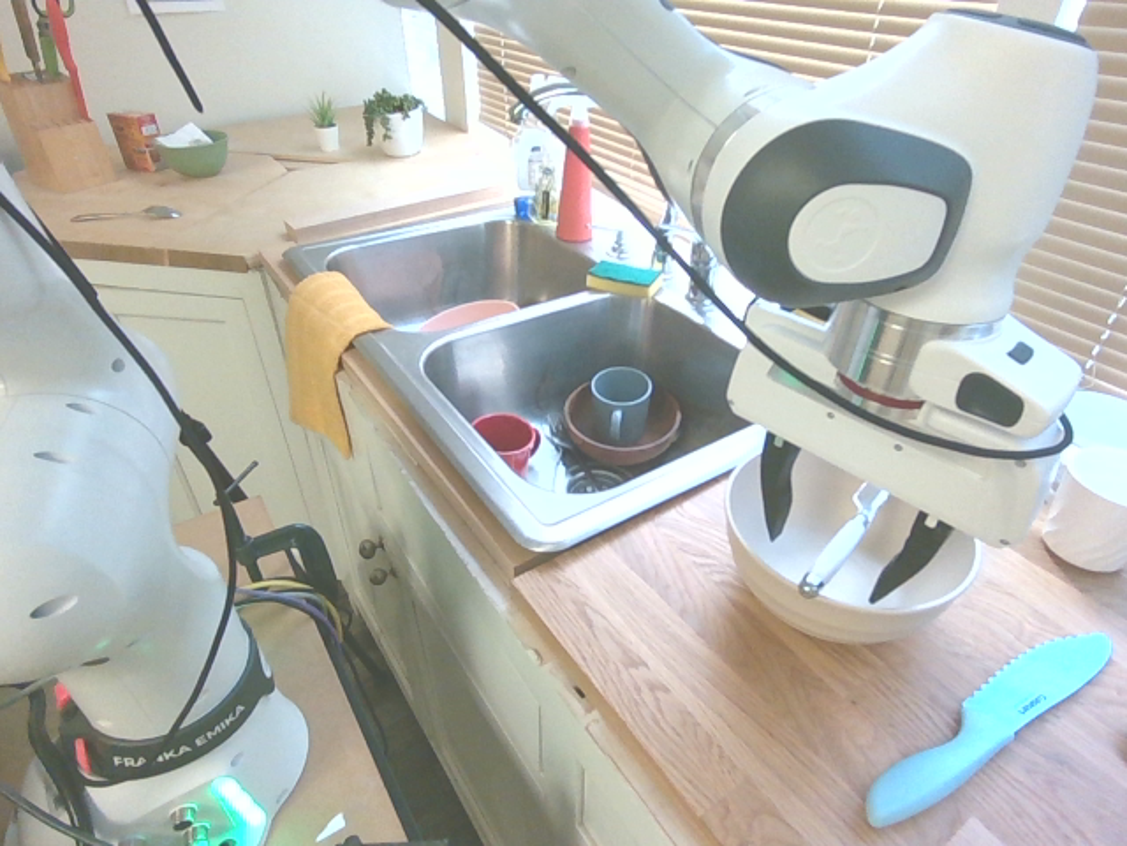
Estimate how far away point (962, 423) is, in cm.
37.1
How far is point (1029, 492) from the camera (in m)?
0.36
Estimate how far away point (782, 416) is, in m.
0.47
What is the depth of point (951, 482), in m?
0.40
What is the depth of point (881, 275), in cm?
31.3
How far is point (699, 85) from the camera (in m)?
0.38
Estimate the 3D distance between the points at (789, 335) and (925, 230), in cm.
14.0
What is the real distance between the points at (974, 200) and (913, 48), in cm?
7.2
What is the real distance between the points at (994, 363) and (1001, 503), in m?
0.09
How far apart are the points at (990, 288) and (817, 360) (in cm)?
10.6
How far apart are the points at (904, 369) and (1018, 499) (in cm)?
9.4
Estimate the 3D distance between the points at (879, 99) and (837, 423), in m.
0.20
